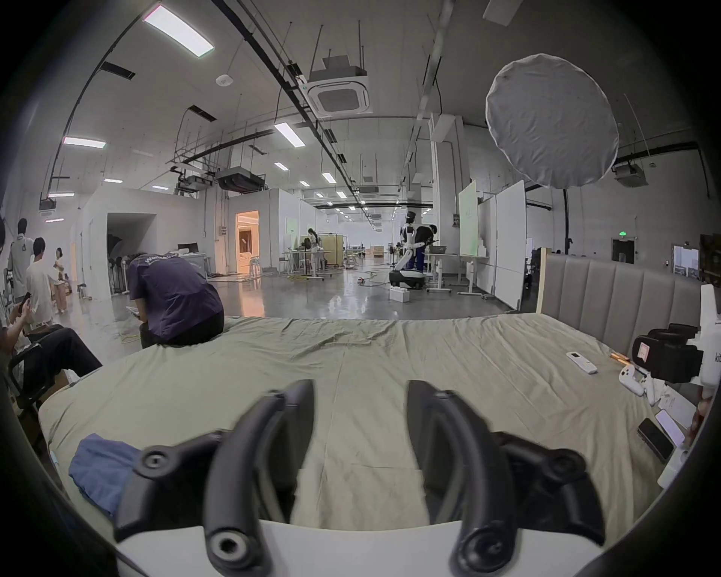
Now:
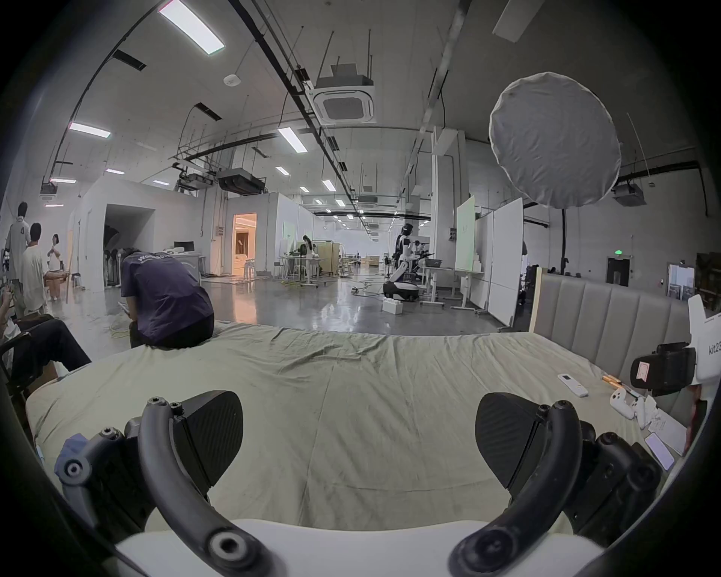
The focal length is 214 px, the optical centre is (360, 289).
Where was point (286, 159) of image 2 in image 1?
[284, 154]
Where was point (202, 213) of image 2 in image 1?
[203, 214]
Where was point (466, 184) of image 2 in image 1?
[467, 169]
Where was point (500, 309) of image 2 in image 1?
[506, 293]
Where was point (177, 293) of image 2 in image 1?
[186, 291]
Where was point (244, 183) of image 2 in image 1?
[244, 182]
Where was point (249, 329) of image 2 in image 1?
[259, 322]
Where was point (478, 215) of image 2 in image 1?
[480, 200]
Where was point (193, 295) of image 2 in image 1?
[203, 292]
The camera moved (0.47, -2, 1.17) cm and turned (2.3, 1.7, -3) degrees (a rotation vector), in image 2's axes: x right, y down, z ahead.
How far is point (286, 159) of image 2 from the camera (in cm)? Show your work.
Match in image 1: (284, 154)
Lens distortion: too large to triangulate
Depth by eye ≈ 617.1 cm
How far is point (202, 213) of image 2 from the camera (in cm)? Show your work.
Match in image 1: (203, 214)
Lens distortion: too large to triangulate
Depth by eye ≈ 574.6 cm
